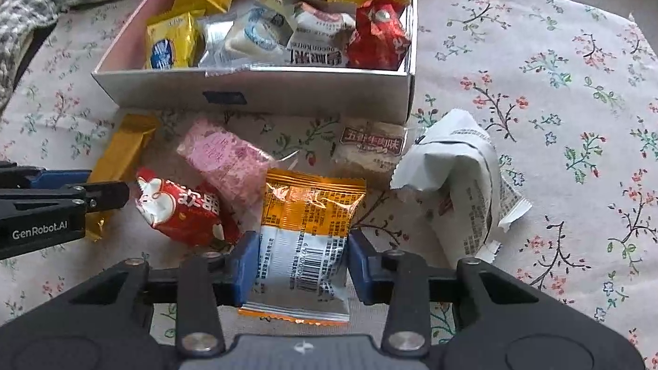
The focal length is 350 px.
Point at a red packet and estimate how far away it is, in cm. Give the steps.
Position in the image: (181, 213)
Edge pixels: (169, 238), (188, 187)
Apparent span = √((188 − 169)² + (238 − 187)²) = 54 px
Physical span ≈ 3.2 cm
Distance = focal length × physical span ÷ apparent span = 350 × 3.2 ÷ 54 = 20.7 cm
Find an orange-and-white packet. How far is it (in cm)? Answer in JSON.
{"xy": [305, 239], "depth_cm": 13.8}
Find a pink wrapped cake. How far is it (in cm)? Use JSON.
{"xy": [225, 161], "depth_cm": 20.5}
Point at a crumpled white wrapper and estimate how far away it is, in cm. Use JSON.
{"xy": [456, 182], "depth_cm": 16.0}
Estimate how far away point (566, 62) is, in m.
0.231
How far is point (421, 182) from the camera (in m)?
0.162
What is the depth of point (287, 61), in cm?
21.4
